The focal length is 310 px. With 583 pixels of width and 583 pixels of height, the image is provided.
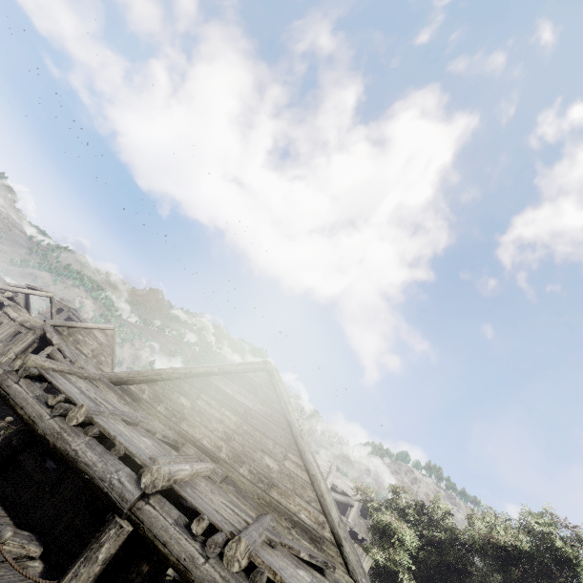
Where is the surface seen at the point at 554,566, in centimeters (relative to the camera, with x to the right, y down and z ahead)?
(1079, 1135, 1281)

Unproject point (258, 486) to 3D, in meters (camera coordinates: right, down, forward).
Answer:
(-0.83, 4.74, 7.39)

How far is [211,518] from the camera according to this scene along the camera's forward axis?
529 centimetres

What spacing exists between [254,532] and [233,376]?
169 inches

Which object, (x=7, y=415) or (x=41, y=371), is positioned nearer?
(x=41, y=371)

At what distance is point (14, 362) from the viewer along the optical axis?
6.93 m

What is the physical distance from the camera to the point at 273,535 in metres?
5.87

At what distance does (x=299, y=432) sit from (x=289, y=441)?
323 millimetres

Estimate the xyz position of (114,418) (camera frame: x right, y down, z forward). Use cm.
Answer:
(-406, 294, 693)

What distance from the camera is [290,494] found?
23.8 ft

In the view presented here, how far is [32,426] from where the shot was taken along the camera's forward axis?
6037 millimetres

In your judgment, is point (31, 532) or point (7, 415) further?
point (7, 415)

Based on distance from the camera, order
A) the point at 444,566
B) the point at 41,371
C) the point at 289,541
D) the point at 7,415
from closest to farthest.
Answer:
the point at 289,541
the point at 41,371
the point at 444,566
the point at 7,415

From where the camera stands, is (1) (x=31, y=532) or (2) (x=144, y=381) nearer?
(1) (x=31, y=532)

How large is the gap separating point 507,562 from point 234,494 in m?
13.8

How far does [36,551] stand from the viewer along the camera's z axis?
5893 millimetres

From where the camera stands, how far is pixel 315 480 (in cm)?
735

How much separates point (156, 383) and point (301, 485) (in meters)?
5.06

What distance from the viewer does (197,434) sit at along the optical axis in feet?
26.9

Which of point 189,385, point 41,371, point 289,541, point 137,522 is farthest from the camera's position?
point 189,385

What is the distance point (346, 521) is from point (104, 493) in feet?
77.3

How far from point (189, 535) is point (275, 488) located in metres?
2.72

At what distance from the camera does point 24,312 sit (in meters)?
21.0
